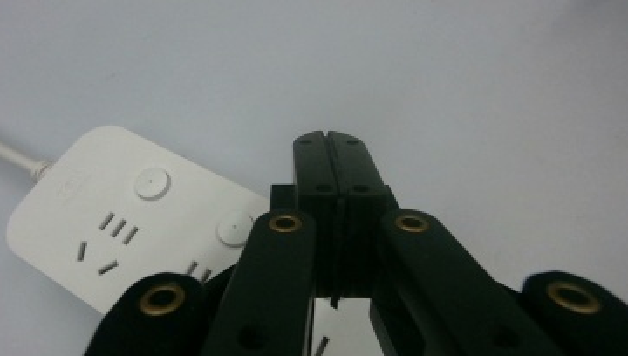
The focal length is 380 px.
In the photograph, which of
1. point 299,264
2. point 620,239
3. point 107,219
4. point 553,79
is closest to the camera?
point 299,264

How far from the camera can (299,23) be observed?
0.240 meters

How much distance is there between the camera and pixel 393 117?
20.6 cm

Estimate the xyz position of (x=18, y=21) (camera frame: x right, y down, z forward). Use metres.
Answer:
(-0.201, -0.106, 0.249)

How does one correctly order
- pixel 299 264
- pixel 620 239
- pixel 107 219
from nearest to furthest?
pixel 299 264, pixel 107 219, pixel 620 239

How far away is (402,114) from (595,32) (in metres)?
0.132

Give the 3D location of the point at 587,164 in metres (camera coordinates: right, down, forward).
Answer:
(0.134, -0.006, 0.190)

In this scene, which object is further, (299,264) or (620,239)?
(620,239)

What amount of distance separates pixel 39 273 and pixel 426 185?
189 mm

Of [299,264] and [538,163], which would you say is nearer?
[299,264]

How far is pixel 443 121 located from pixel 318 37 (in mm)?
92

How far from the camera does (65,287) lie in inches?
5.46

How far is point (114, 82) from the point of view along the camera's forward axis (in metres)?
0.222

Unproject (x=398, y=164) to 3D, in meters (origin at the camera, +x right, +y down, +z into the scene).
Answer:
(0.042, -0.007, 0.193)

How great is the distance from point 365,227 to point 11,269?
0.183 metres

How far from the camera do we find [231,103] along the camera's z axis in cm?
21.3

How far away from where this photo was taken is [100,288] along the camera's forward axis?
138mm

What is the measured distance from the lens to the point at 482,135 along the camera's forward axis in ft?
0.655

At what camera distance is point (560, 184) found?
18.6 centimetres

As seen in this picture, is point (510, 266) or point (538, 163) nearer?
point (510, 266)

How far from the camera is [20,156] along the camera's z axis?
18.1 centimetres

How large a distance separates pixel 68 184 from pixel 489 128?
0.204m

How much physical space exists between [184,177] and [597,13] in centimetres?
26.1
